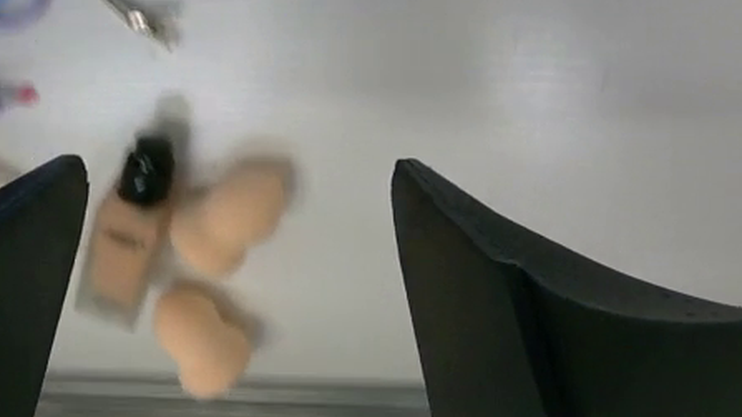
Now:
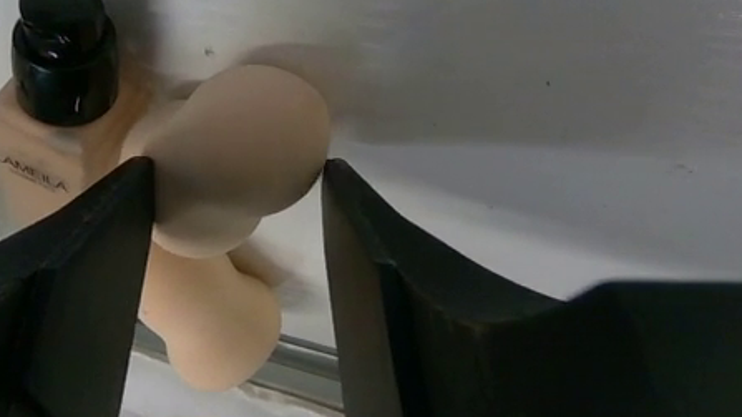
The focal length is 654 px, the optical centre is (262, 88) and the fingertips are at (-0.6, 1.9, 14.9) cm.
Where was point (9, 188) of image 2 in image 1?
[102, 254]
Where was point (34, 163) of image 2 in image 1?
[127, 233]
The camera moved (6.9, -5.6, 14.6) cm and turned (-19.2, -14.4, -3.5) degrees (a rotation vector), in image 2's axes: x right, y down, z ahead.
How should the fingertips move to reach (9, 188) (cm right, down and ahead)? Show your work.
In image 1: (102, 254)
Lens distortion: small
Corrected for the turn = (102, 254) rotated by (19.2, 14.4, 3.5) degrees = (270, 24)
Shift in x = 270 - 9 = 261 px
Pixels from centre = 270 - 262 = 8 px
Depth = (focal length · move right - pixels from centre · move ahead) / shift = (654 · 6.9 - 8 · 14.6) / 261 = (4512.6 - 116.8) / 261 = 4395.8 / 261 = 16.8 cm
Right of the camera = (x - centre x) · depth / focal length = (9 - 262) · 16.8 / 654 = -6.5 cm
Down from the camera = (y - centre y) · depth / focal length = (188 - 88) · 16.8 / 654 = 2.6 cm
From the fingertips = (right, down, depth) - fingertips = (-6.5, 2.6, 16.8) - (-0.6, 1.9, 14.9) = (-5.9, 0.7, 1.9) cm
Is that point where the fingertips would close? no
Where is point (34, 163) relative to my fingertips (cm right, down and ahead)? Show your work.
In image 1: (127, 233)
Lens distortion: small
Corrected for the turn = (127, 233) rotated by (19.2, 14.4, 3.5) degrees = (294, 6)
Shift in x = 294 - 34 = 260 px
Pixels from centre = 294 - 262 = 32 px
Depth = (focal length · move right - pixels from centre · move ahead) / shift = (654 · 6.9 - 32 · 14.6) / 260 = (4512.6 - 467.2) / 260 = 4045.4 / 260 = 15.6 cm
Right of the camera = (x - centre x) · depth / focal length = (34 - 262) · 15.6 / 654 = -5.4 cm
Down from the camera = (y - centre y) · depth / focal length = (163 - 88) · 15.6 / 654 = 1.8 cm
From the fingertips = (right, down, depth) - fingertips = (-5.4, 1.8, 15.6) - (-0.6, 1.9, 14.9) = (-4.8, -0.1, 0.7) cm
Is that point where the fingertips would close? maybe
